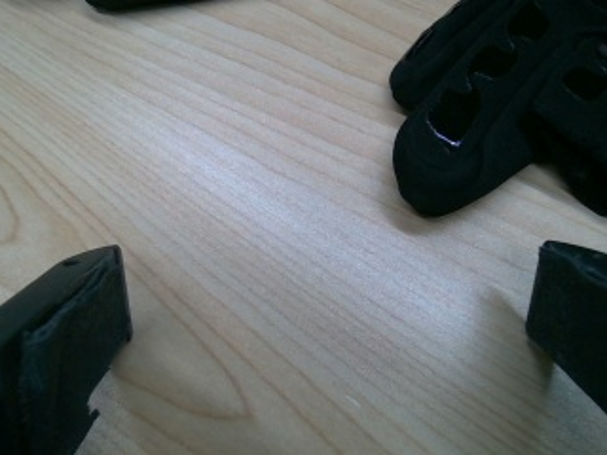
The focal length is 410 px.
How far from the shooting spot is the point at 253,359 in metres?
0.093

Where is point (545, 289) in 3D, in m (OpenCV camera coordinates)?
(0.046, 0.012, 0.079)

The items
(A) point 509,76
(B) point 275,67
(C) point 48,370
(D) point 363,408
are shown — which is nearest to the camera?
(C) point 48,370

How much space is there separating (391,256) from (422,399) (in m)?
0.034

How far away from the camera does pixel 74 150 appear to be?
0.386 ft

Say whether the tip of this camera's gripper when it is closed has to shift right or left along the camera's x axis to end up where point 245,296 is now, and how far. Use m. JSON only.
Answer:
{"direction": "left", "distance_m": 0.019}

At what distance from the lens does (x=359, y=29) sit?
14.4 cm

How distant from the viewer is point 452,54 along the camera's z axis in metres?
0.120

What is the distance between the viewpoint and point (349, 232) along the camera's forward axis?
10.8 cm

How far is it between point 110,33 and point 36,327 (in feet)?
0.405

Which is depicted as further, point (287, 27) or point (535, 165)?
point (287, 27)

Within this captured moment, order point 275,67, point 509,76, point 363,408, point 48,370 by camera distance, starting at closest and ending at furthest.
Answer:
point 48,370 → point 363,408 → point 509,76 → point 275,67

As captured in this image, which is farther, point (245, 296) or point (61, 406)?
point (245, 296)

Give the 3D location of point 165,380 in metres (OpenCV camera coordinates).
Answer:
(-0.030, 0.034, 0.090)

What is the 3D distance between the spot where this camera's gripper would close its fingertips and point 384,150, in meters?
0.035

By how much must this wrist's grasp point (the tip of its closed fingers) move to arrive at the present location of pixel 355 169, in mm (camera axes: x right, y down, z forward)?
(10, -23, 4)

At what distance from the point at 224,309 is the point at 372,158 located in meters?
0.059

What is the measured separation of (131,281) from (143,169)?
0.110 feet

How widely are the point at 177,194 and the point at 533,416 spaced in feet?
0.327

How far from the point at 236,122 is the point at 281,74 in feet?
0.079

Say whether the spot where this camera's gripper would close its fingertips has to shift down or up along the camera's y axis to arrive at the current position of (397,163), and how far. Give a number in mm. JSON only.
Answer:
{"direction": "up", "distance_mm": 23}

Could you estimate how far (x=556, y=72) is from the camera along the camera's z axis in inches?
4.45

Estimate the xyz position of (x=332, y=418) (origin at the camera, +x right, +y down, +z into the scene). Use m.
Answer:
(0.006, 0.041, 0.088)

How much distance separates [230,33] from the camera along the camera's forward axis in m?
0.142

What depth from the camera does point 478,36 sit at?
0.394 ft

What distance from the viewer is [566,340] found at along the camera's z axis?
7.5 cm
